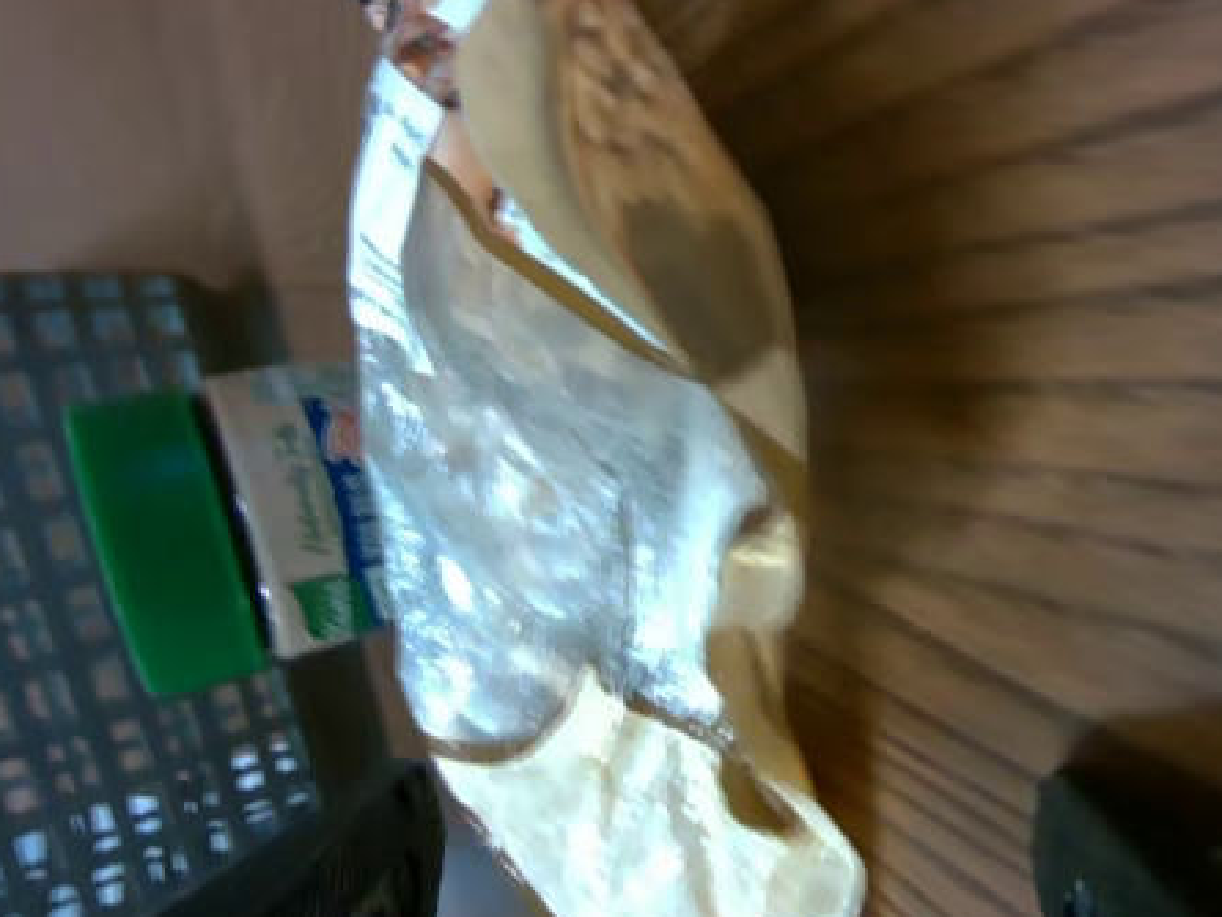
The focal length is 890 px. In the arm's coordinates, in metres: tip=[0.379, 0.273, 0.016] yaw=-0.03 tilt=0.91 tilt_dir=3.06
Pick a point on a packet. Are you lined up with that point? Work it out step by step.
Packet: pixel (580, 385)
Going straight down, the gripper lands at: (935, 702)
Gap right in the picture ≈ -0.040 m
Gap up in the picture ≈ 0.037 m
Picture right, in the arm's axes = (cos(yaw), sin(yaw)) = (cos(-0.03), sin(-0.03)) = (1.000, -0.030)
Picture up, in the arm's axes = (-sin(yaw), cos(yaw)) = (0.030, 1.000)
Move = gap right × picture right + gap up × picture up = -0.040 × (1.000, -0.030) + 0.037 × (0.030, 1.000) = (-0.039, 0.038) m
Goal = tip + move = (0.379, 0.273) + (-0.039, 0.038) = (0.340, 0.311) m
Length of the move = √((-0.039)² + 0.038²) = 0.054 m
Lined up (within 0.02 m)? 0.054 ≥ 0.02, so no
